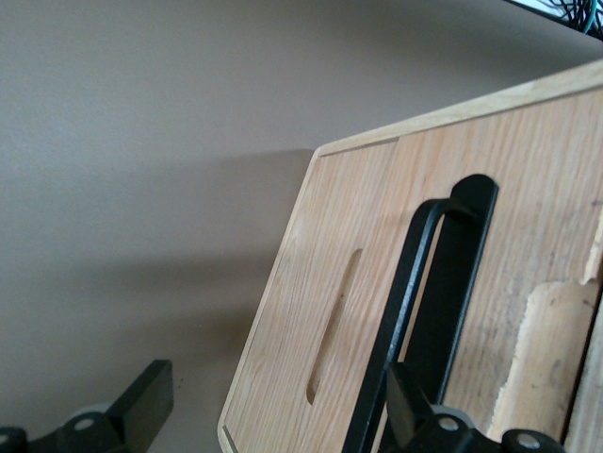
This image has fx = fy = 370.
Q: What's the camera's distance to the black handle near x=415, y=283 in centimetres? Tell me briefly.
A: Somewhere near 16.1 centimetres.
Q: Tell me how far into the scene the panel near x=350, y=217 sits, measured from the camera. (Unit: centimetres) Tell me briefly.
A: The camera is 30.0 centimetres from the panel near x=350, y=217.
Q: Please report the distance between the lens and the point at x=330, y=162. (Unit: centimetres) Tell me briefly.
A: About 37.7 centimetres from the camera.
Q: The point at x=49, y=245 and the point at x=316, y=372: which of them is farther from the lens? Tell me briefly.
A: The point at x=49, y=245 is more distant.
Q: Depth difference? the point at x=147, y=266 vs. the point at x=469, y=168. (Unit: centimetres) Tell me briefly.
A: I'd say 16.6 centimetres.
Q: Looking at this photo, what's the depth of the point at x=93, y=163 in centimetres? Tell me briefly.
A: Depth: 33.8 centimetres.
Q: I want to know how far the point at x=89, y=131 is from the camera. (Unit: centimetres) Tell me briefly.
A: It's 33.5 centimetres away.
